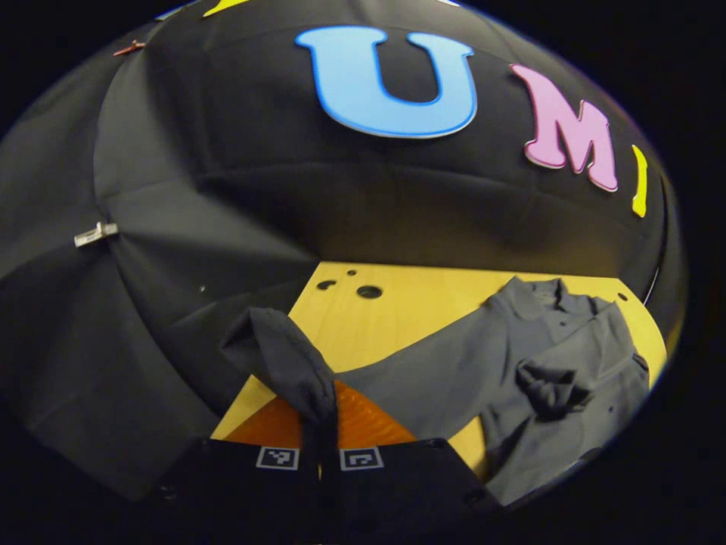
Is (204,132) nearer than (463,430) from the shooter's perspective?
No

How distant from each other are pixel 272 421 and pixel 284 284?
20.43 inches

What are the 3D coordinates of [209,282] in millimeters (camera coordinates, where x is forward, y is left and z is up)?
(476, 349, -25)

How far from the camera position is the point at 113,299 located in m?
0.284

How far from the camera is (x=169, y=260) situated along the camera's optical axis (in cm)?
39.6

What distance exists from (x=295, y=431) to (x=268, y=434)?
1.1 centimetres

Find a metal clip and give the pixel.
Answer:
(95,234)

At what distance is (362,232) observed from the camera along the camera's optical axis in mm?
521

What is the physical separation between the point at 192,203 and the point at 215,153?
0.454ft

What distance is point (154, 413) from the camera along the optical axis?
0.312m

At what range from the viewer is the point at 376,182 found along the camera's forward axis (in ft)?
1.413

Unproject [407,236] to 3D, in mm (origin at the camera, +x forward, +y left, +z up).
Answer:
(520, -100, 89)

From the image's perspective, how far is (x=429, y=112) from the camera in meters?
0.326

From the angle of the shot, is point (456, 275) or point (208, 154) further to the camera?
point (456, 275)

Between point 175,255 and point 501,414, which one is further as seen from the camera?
point 175,255

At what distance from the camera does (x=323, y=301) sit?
46.3cm

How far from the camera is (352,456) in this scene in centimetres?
6.0

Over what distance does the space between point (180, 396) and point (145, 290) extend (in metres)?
0.319
